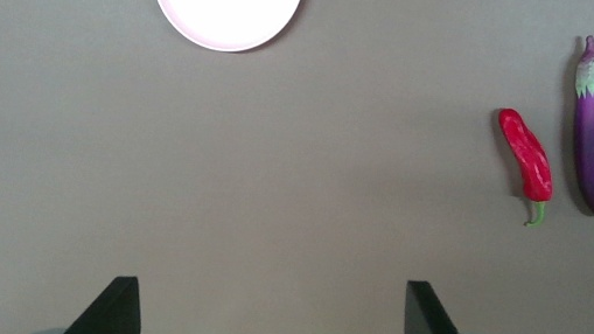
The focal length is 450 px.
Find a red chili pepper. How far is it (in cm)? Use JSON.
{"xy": [524, 143], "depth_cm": 59.9}
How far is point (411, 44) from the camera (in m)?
0.611
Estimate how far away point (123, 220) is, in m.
0.684
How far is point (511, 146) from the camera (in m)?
0.608
